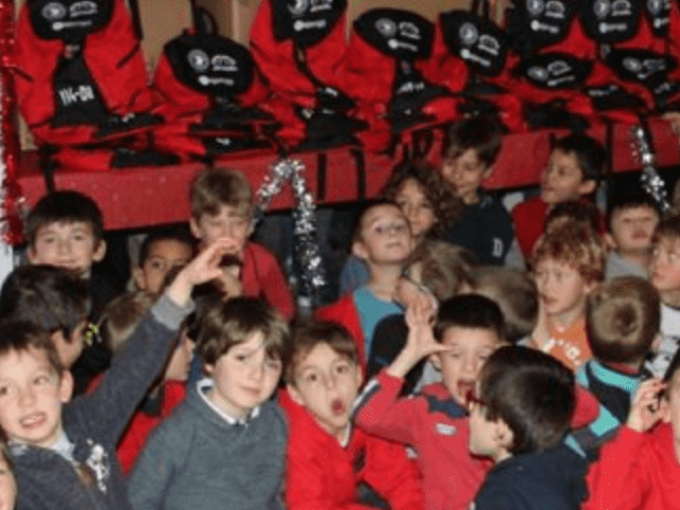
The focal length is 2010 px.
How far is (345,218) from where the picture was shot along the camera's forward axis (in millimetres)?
7552

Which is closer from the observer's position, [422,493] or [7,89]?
[422,493]

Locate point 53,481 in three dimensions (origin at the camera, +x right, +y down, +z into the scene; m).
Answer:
(-0.60, 0.48, 4.29)

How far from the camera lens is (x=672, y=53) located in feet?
27.4

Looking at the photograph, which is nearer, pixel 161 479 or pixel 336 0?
pixel 161 479

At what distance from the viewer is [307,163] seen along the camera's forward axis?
22.6 feet

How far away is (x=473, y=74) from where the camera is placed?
305 inches

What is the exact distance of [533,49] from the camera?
7978 millimetres

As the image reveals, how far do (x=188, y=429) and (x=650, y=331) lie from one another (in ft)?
4.01

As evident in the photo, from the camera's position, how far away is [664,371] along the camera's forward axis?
5.46m

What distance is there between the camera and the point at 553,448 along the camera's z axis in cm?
434

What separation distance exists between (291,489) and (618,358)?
90 cm

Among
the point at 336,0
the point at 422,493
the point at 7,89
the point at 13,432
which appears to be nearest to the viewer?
the point at 13,432

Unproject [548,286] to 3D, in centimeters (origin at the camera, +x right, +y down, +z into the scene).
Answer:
(58, 9, 555)

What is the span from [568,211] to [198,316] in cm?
115

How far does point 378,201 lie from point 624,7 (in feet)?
7.22

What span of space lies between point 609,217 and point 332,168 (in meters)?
1.01

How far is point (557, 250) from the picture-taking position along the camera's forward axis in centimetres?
555

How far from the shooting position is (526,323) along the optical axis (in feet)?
17.2

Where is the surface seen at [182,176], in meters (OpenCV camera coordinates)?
(-0.51, -0.25, 6.59)

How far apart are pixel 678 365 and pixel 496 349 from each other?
44cm

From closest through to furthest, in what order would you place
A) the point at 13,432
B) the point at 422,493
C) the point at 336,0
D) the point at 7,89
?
the point at 13,432
the point at 422,493
the point at 7,89
the point at 336,0
